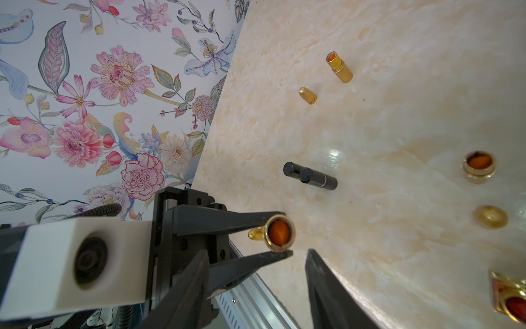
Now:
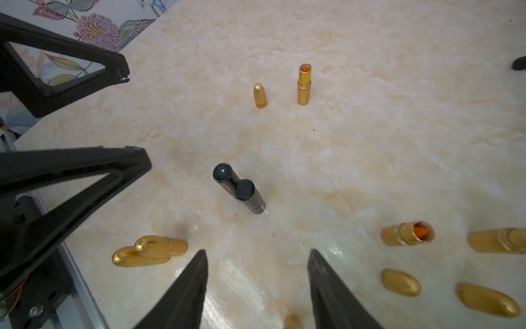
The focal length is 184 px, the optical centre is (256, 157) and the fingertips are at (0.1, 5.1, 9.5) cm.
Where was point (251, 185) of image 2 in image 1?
[309, 171]
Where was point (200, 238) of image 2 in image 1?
[297, 218]
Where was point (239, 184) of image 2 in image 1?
[300, 172]
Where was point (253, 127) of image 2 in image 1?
[311, 121]
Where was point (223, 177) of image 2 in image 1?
[289, 171]
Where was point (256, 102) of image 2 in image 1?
[307, 101]
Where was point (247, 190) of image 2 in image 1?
[305, 175]
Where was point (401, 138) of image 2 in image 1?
[473, 60]
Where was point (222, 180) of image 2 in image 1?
[288, 173]
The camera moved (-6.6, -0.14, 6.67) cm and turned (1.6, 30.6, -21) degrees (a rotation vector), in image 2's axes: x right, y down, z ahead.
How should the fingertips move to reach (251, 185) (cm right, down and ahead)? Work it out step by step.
In image 1: (309, 171)
Lens distortion: small
Corrected for the turn = (309, 171) rotated by (-1.6, -30.6, 21) degrees = (201, 176)
Shift in x = 201 - 251 = -50 px
Pixels from centre = 201 - 256 = -55 px
Depth = (focal length × move right - pixels from centre × move ahead) / shift = (184 × (-6.6) - (-55) × 6.67) / (-50) = (-1214.4 - (-366.85)) / (-50) = -847.55 / (-50) = 17.0 cm
Right of the camera ≈ -0.5 cm
Down from the camera ≈ 2.4 cm
From the fingertips = (right, down, depth) - fingertips = (-0.5, 2.4, 17.0) - (0.1, 5.1, 9.5) = (-0.6, -2.7, 7.5) cm
If I closed now, would that point be between the fingertips? no
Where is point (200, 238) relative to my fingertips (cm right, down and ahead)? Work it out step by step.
In image 1: (297, 218)
Lens distortion: small, but non-square pixels can throw off triangulation
Estimated depth ≈ 23.5 cm
Right of the camera ≈ -7.2 cm
Down from the camera ≈ 9.6 cm
From the fingertips = (right, down, depth) - fingertips = (-7.2, 9.6, 23.5) - (0.1, 5.1, 9.5) = (-7.3, 4.5, 14.0) cm
If I closed now, would that point be between the fingertips? no
